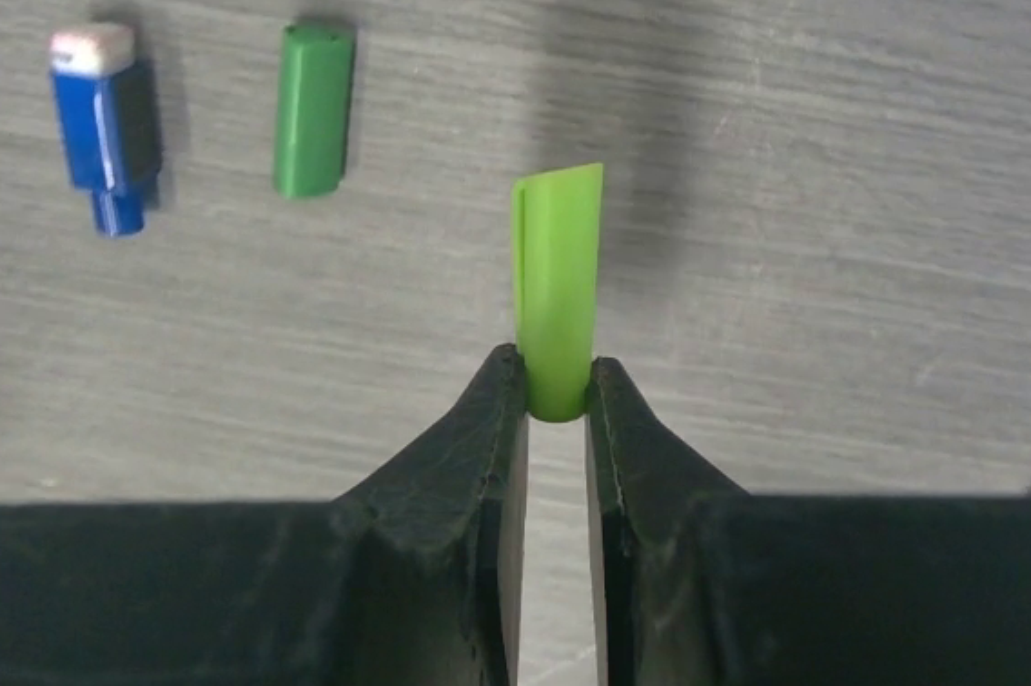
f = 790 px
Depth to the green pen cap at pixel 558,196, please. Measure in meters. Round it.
approx. 0.12 m
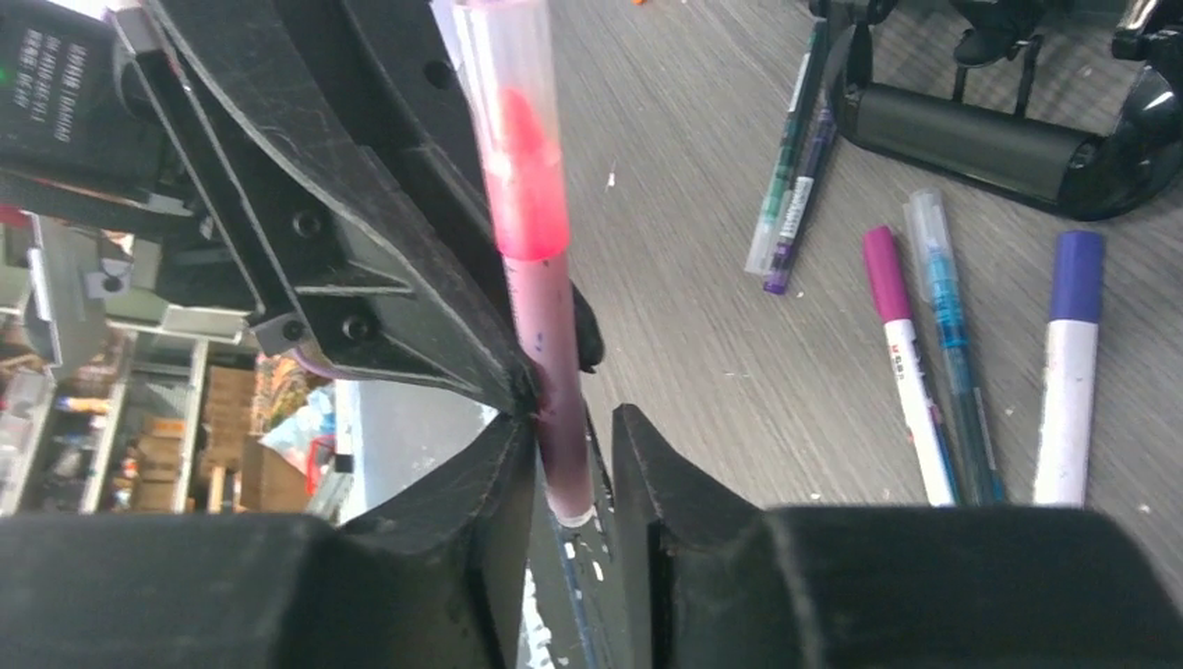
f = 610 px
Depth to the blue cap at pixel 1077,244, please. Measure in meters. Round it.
approx. 0.20 m
